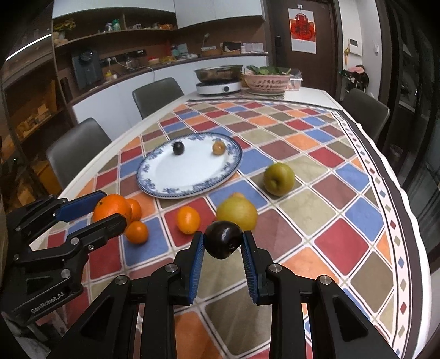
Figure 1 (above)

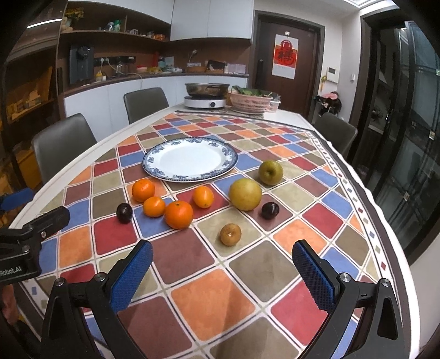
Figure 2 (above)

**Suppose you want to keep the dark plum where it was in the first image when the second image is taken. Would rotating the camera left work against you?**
No.

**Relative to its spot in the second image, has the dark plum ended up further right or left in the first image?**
Right.

